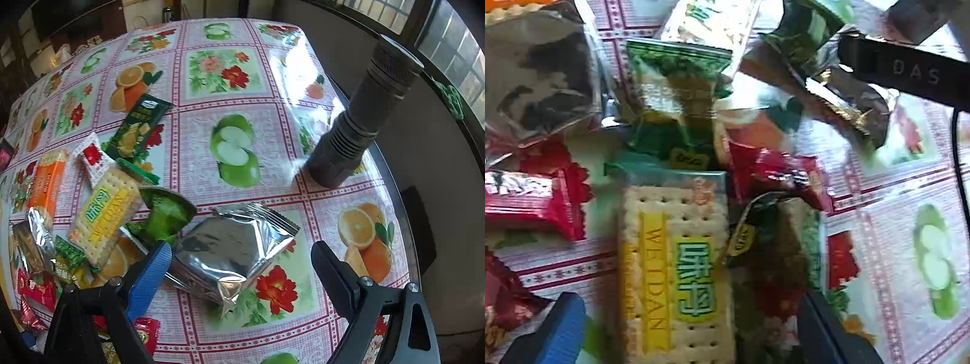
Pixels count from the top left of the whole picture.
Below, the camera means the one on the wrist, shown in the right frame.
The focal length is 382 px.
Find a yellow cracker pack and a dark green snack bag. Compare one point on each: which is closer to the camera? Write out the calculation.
Yellow cracker pack: at (671, 283), depth ≈ 15.3 cm
Dark green snack bag: at (776, 289), depth ≈ 18.6 cm
Depths: 15.3 < 18.6
Answer: yellow cracker pack
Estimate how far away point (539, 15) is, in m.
0.137
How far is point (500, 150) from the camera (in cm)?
14.8
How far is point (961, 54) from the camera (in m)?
0.307
